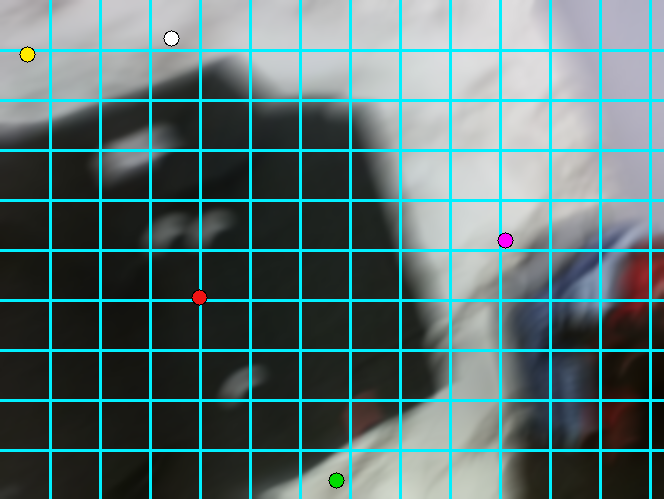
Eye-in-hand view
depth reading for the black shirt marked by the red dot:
7 inches
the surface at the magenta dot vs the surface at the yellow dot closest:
The surface at the yellow dot
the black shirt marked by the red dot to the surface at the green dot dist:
6 inches
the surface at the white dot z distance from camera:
9 inches
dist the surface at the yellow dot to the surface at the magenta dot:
16 inches
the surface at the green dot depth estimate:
10 inches
